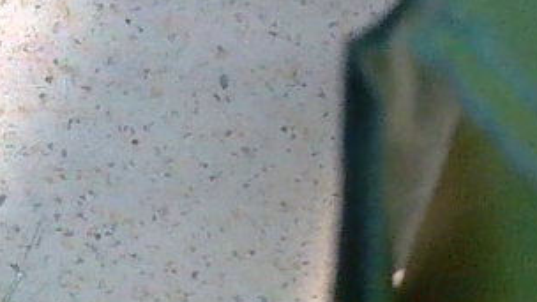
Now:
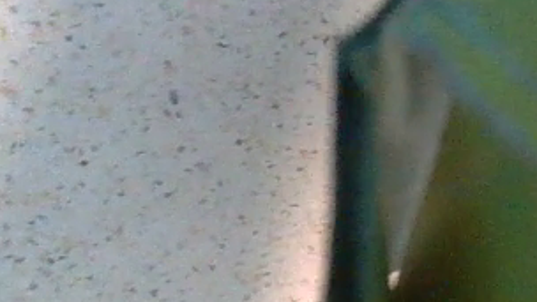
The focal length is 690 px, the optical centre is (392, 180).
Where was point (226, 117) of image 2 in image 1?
[274, 103]
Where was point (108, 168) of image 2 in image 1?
[157, 148]
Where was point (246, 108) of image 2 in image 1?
[293, 96]
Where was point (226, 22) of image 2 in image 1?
[278, 10]
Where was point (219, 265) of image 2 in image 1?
[260, 251]
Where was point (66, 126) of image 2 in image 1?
[120, 105]
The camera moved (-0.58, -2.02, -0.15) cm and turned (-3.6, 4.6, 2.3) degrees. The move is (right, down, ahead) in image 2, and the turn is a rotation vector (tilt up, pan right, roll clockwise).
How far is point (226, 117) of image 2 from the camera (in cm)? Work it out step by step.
Match in image 1: (274, 103)
Lens distortion: small
Without the rotation = (274, 103) rotated by (3.6, -4.6, -2.3) degrees = (211, 63)
Disparity in y = 63 - 117 = -54 px
Pixels from centre = 63 - 180 = -117 px
Depth = (focal length · move down - pixels from centre · move ahead) / disparity = (690 · (-2.02) - (-117) · (-0.15)) / (-54) = (-1393.8 - 17.55) / (-54) = -1411.35 / (-54) = 26.1 cm
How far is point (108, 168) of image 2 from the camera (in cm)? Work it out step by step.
Match in image 1: (157, 148)
Lens distortion: small
Without the rotation = (157, 148) rotated by (3.6, -4.6, -2.3) degrees = (90, 114)
Disparity in y = 114 - 168 = -54 px
Pixels from centre = 114 - 180 = -66 px
Depth = (focal length · move down - pixels from centre · move ahead) / disparity = (690 · (-2.02) - (-66) · (-0.15)) / (-54) = (-1393.8 - 9.9) / (-54) = -1403.7 / (-54) = 26.0 cm
